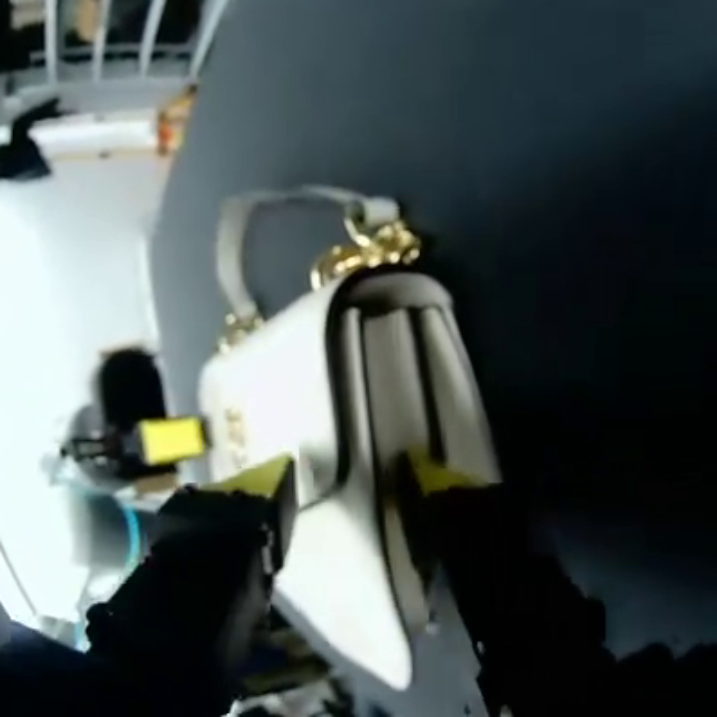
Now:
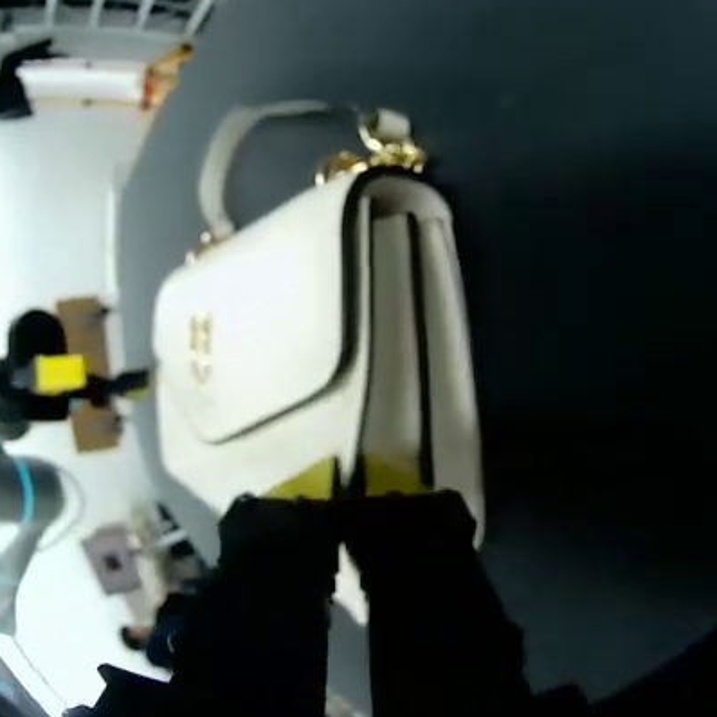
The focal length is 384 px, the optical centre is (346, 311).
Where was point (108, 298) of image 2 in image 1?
[153, 343]
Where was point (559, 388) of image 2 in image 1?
[561, 464]
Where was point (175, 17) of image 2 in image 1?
[177, 59]
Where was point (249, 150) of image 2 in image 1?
[258, 225]
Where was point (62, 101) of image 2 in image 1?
[78, 157]
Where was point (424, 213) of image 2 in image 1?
[422, 302]
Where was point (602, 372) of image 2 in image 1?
[600, 451]
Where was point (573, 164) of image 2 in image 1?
[564, 248]
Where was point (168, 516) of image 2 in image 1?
hidden
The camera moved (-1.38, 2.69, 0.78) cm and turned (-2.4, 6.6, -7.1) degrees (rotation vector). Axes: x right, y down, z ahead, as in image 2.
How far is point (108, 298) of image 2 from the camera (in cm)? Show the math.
Same point in image 1: (153, 343)
Lens distortion: too large to triangulate
Estimated depth ~ 220.1 cm
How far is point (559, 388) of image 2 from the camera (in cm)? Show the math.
Same point in image 1: (561, 464)
Lens distortion: too large to triangulate
Estimated depth ~ 9.7 cm
